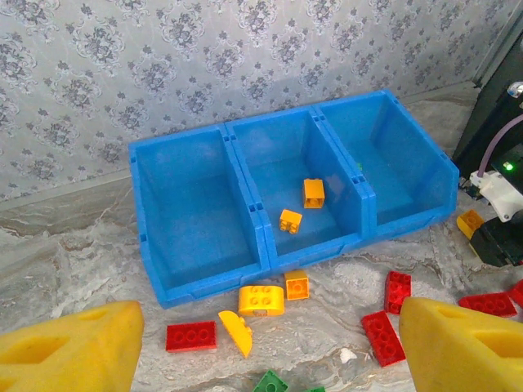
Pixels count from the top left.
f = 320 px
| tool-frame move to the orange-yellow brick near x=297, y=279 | 4cm to the right, 23cm down, 29cm forward. |
